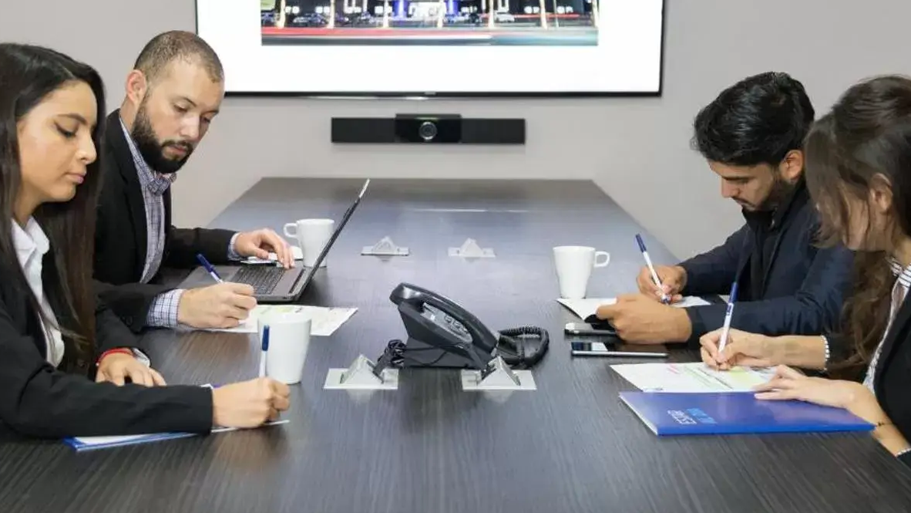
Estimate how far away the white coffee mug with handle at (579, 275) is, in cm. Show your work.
Edge pixels: (553, 258), (610, 258)
Physical span ≈ 11.0 cm
Span in the image = 610 − 553 = 57 px
Focal length ≈ 1250 px
Distance from the camera = focal length × physical span / span in the image = 1250 × 11.0 / 57 = 241.2 cm
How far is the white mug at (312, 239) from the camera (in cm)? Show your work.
Edge pixels: (283, 226), (336, 226)
Physical span ≈ 11.5 cm
Span in the image = 336 − 283 = 53 px
Distance from the camera = focal length × physical span / span in the image = 1250 × 11.5 / 53 = 271.2 cm
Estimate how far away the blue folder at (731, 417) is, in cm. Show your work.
Edge pixels: (635, 416), (856, 416)
Physical span ≈ 29.4 cm
Span in the image = 856 − 635 = 221 px
Distance from the camera = focal length × physical span / span in the image = 1250 × 29.4 / 221 = 166.3 cm
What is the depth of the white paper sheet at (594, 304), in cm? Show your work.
Edge pixels: (562, 306), (710, 303)
Physical span ≈ 27.8 cm
Span in the image = √((710 − 562)² + (306 − 303)²) = 148 px
Distance from the camera = focal length × physical span / span in the image = 1250 × 27.8 / 148 = 234.8 cm
